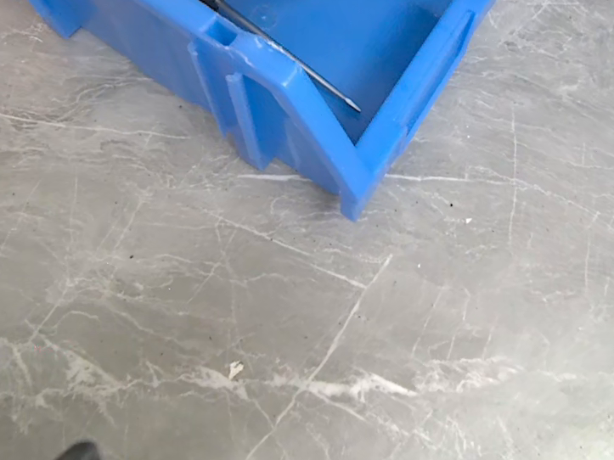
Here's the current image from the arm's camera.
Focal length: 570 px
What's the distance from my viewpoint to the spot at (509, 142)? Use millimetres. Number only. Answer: 308
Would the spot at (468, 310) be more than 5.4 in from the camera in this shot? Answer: yes
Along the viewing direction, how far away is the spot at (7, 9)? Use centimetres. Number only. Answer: 34.4
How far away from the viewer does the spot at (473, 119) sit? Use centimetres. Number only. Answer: 31.4
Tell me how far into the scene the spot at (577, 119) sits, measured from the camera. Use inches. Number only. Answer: 12.2
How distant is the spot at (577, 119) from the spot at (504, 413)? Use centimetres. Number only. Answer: 16.0
